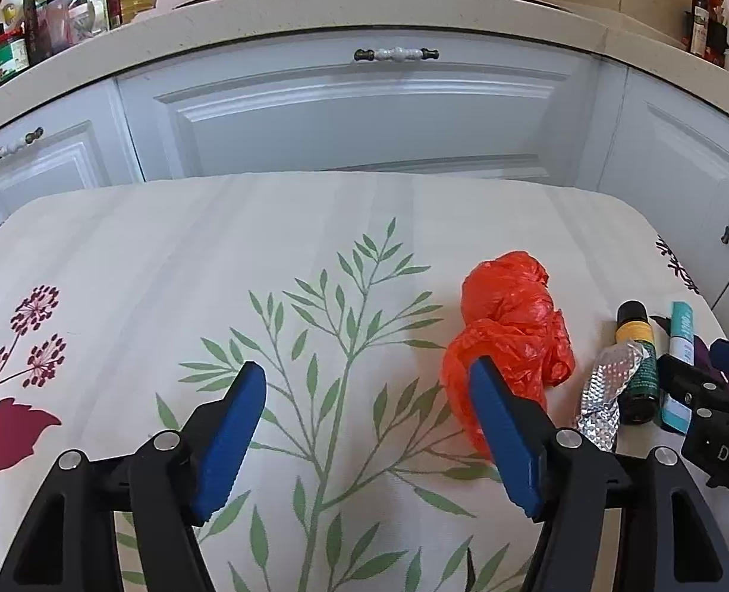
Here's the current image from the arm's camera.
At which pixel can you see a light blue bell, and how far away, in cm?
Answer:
Not in this picture.
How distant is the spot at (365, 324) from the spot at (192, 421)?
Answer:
11.2 cm.
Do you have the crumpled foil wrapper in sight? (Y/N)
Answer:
Y.
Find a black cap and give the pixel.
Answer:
(632, 312)
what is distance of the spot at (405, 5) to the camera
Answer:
35.7 cm.
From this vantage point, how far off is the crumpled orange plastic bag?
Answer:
13.1 cm.
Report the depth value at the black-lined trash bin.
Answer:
Black-lined trash bin not found.
